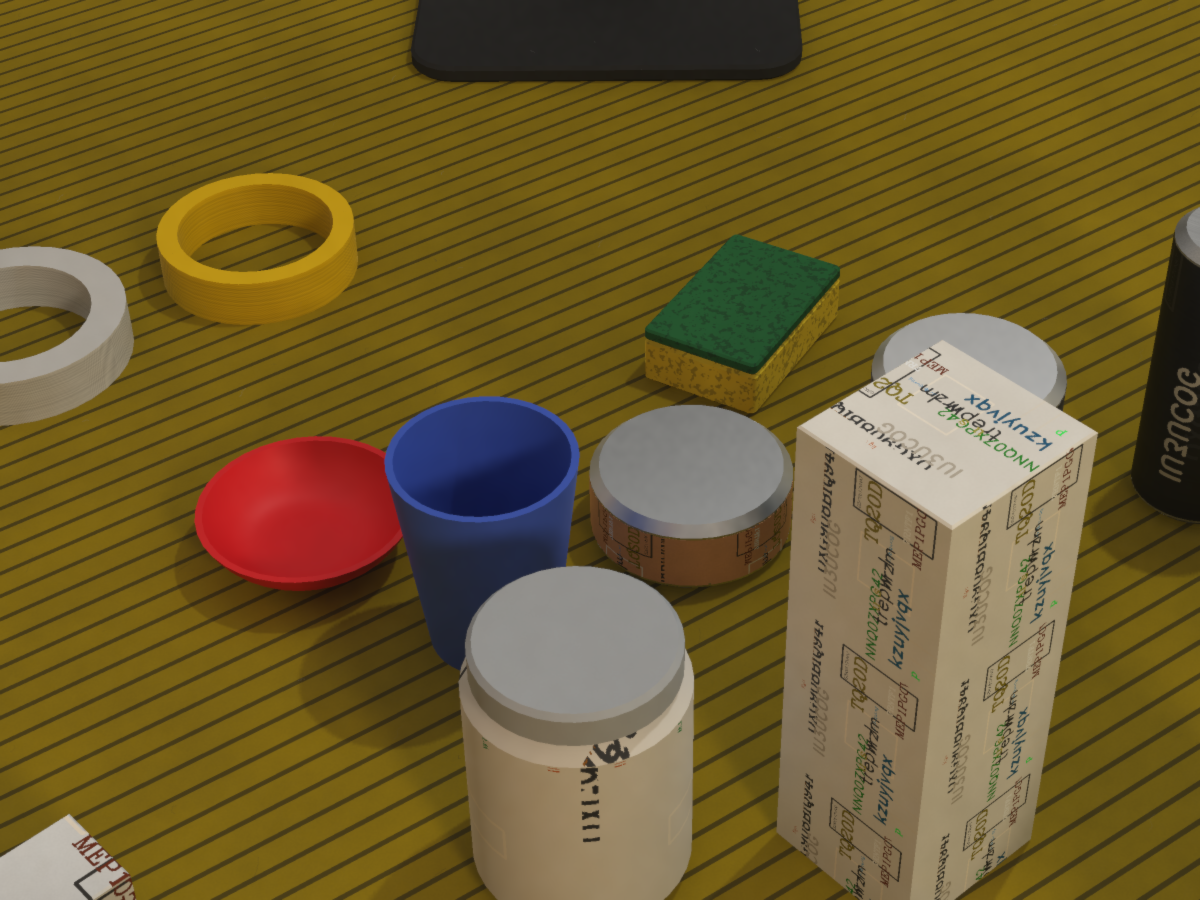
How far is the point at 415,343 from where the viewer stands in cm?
103.5

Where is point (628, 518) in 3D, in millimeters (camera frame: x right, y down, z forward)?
(12, 28, 889)

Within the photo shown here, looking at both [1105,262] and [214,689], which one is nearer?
[214,689]

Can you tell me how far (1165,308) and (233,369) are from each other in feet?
1.390

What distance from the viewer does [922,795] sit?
2.353 feet

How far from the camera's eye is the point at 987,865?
783 millimetres

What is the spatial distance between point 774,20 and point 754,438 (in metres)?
0.403

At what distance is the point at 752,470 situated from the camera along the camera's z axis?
90.6cm

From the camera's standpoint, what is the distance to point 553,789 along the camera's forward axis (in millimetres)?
718

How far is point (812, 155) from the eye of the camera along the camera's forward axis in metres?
1.154

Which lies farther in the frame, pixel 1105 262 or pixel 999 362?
pixel 1105 262

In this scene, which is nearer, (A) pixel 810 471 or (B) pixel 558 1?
(A) pixel 810 471

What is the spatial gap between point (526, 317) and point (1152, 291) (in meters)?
0.302

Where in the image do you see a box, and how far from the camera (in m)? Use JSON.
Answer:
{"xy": [926, 624], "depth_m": 0.672}

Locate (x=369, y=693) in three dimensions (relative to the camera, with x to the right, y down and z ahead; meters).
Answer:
(-0.091, 0.096, 0.861)

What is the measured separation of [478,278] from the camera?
3.525ft

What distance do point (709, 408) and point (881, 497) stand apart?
281 millimetres

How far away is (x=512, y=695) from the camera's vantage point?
708 mm
